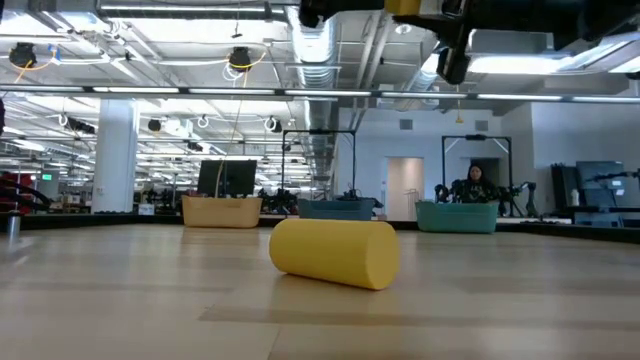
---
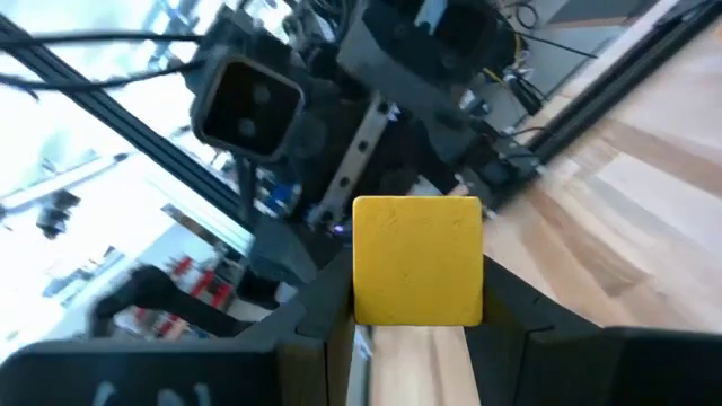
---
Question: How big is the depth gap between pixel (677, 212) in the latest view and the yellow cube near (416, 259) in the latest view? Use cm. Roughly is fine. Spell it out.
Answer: Twenty-eight centimetres

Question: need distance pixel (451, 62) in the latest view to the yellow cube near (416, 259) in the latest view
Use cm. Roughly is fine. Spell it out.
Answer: Eleven centimetres

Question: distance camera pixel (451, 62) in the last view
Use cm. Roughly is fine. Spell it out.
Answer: Seventeen centimetres

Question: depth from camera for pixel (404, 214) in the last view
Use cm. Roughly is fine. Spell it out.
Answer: Nine centimetres

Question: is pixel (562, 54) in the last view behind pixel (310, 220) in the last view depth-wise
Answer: Yep

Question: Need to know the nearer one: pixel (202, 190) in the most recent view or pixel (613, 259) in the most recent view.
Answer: Pixel (613, 259) in the most recent view

